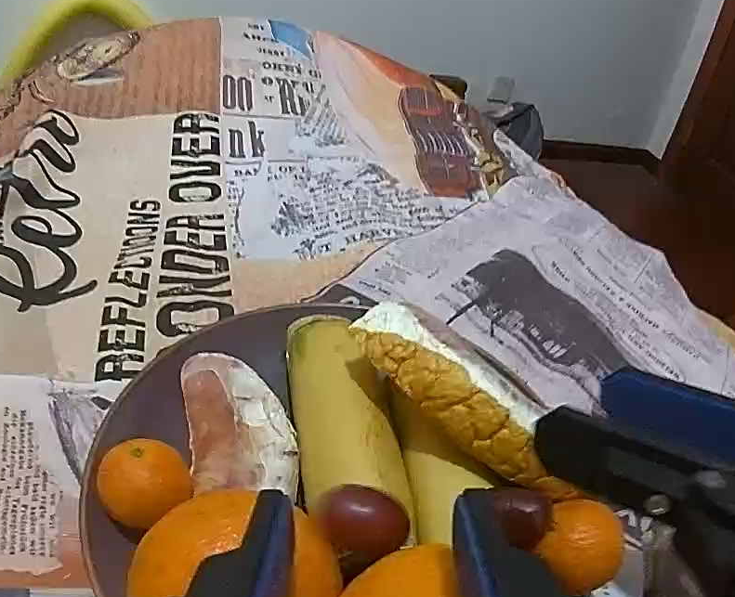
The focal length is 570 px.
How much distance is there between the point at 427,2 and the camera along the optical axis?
149.0cm

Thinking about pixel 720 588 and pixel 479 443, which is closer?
pixel 720 588

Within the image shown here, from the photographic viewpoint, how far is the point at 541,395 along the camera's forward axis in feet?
0.879

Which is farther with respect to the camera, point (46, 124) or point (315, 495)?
point (46, 124)

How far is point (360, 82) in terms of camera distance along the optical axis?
0.605 meters

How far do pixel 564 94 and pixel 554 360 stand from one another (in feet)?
6.193

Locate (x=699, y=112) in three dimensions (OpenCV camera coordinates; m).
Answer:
(1.307, -0.779, 1.925)

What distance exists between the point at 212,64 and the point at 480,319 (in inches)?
16.19

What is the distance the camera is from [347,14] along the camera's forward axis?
1434 mm

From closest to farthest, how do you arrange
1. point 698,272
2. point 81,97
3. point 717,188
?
point 81,97 < point 698,272 < point 717,188

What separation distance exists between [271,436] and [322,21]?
147.3 centimetres

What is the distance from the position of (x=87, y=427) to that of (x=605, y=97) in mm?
2198

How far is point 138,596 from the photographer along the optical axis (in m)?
0.124

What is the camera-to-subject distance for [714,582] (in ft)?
0.255

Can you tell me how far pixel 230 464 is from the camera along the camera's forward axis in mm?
195

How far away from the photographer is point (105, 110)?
469 mm

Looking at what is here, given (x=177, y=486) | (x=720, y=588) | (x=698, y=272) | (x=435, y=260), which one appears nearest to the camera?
(x=720, y=588)

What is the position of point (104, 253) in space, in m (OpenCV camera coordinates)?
(-0.166, -0.031, 0.335)

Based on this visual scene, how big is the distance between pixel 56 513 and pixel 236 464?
7.4 cm

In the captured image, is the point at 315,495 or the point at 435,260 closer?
the point at 315,495

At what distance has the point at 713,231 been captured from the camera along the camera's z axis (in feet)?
6.380

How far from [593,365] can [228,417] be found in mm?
198

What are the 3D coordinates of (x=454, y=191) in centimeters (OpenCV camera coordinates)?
(6.8, -8.5, 44.2)
